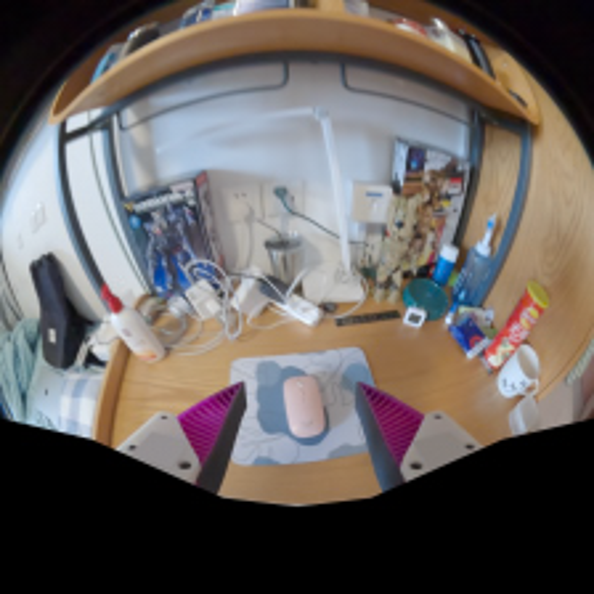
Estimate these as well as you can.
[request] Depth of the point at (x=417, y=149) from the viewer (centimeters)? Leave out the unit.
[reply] 35.5
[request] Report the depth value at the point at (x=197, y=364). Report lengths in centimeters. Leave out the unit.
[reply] 43.5
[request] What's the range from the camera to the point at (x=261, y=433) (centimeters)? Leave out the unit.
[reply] 33.3
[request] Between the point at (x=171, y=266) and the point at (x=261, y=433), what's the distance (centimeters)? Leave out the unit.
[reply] 42.5
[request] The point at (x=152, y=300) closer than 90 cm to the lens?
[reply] yes
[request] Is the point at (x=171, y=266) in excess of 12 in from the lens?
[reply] yes
